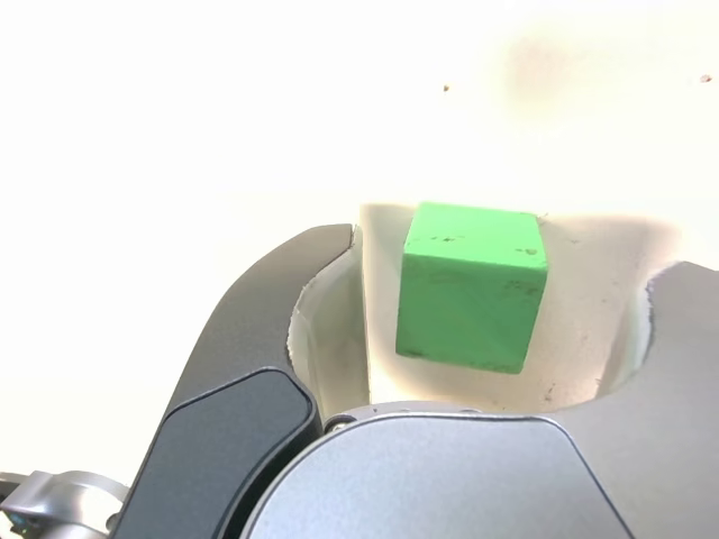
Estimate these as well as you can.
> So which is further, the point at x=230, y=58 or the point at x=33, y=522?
point at x=33, y=522
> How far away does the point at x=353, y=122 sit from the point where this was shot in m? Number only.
0.134
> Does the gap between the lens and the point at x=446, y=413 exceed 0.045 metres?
Yes
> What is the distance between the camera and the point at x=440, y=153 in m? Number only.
0.131
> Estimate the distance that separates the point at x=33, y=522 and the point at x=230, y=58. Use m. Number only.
0.341
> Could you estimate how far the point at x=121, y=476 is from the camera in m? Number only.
0.300
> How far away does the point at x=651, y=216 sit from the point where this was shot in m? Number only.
0.124
